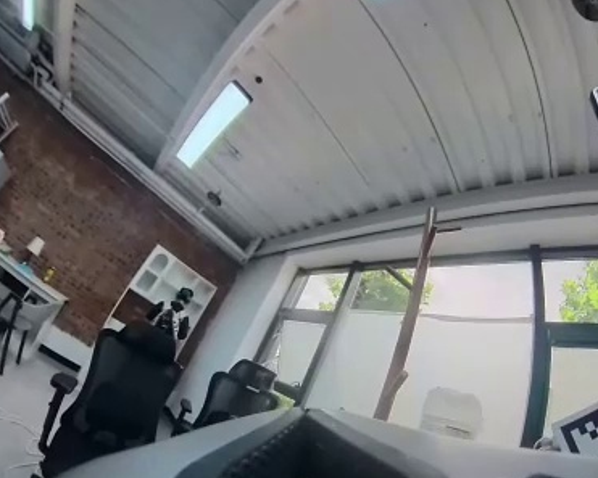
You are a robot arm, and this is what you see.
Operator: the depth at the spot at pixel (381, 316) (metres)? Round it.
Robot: ~2.1 metres.
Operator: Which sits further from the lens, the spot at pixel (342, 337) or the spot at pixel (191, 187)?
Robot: The spot at pixel (191, 187).
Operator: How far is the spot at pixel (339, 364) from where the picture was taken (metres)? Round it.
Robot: ~2.0 metres.
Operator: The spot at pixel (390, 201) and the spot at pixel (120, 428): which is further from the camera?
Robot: The spot at pixel (390, 201).
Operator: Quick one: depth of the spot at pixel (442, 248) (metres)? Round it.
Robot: ~2.0 metres.
